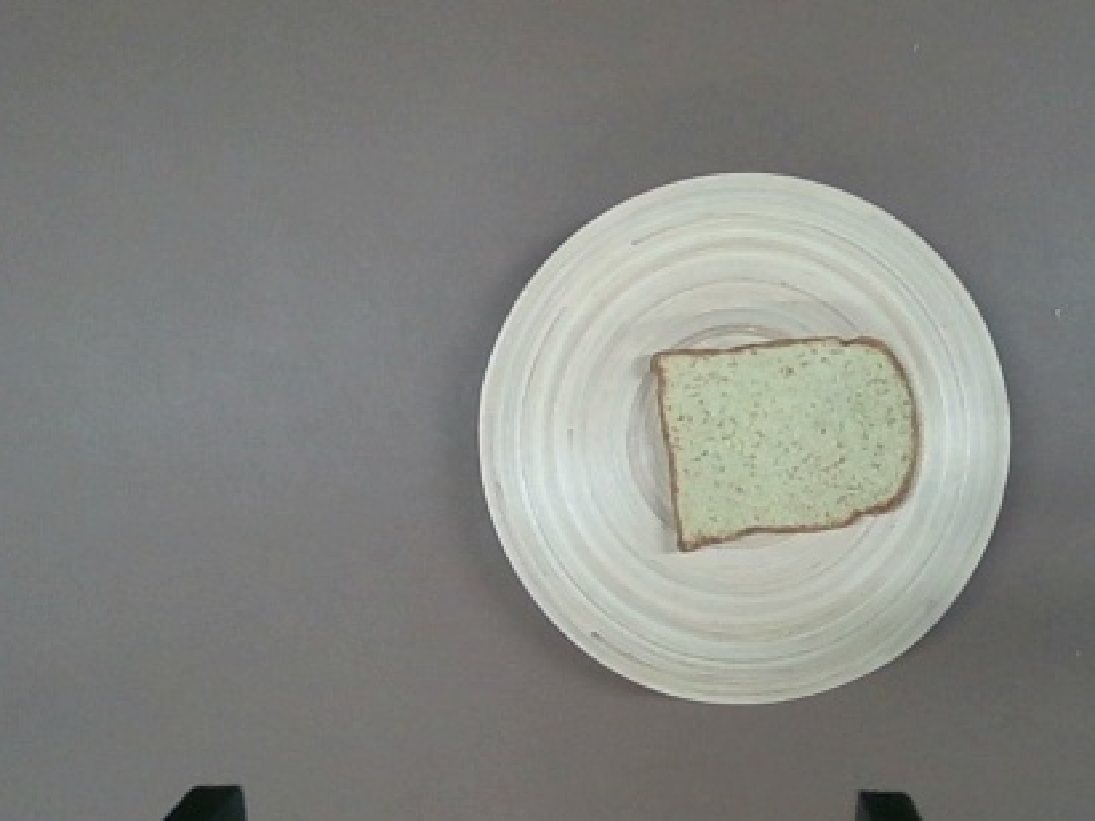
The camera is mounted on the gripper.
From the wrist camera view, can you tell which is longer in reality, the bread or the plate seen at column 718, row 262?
the plate
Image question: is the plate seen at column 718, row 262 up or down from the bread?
up
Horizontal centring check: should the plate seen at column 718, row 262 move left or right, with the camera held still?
left
